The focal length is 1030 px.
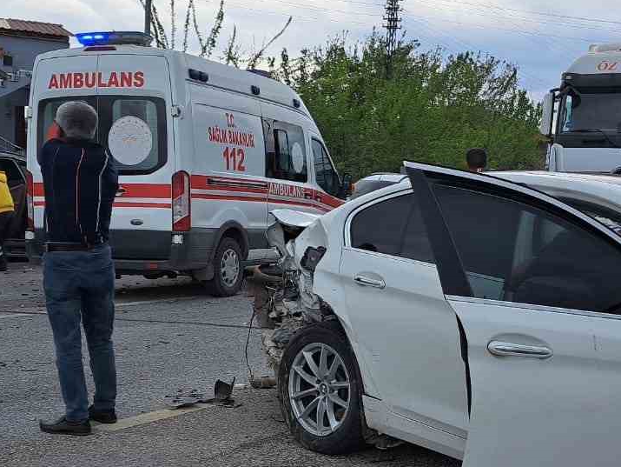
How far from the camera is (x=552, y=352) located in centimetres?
365

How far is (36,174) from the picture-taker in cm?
1213

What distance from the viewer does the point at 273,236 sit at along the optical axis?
652 cm

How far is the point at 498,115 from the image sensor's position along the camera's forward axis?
4502 cm

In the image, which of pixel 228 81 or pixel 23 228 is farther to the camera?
pixel 23 228

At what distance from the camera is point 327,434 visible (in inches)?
213

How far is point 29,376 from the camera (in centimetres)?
740

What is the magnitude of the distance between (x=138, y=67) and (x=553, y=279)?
8.31m

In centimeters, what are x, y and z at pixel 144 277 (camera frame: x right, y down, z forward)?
(-230, 63, 1465)

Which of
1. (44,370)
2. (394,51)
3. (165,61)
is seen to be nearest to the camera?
(44,370)

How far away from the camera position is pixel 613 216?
165 inches

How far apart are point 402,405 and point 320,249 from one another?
1102 mm

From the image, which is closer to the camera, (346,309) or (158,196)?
(346,309)

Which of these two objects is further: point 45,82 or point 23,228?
point 23,228

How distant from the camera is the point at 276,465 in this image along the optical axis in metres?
5.27

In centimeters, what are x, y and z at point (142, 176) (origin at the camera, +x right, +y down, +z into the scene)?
(-181, -61, 1156)

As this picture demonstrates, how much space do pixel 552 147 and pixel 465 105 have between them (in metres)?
22.8

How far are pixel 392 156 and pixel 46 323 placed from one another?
18.0 m

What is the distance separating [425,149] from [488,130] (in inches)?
469

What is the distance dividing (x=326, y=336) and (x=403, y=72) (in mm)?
27049

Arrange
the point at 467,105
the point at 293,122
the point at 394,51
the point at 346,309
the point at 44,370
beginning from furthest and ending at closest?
the point at 467,105
the point at 394,51
the point at 293,122
the point at 44,370
the point at 346,309

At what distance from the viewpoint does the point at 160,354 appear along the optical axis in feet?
27.6

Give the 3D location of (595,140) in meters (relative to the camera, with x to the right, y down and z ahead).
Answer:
(4.41, -1.44, 15.82)
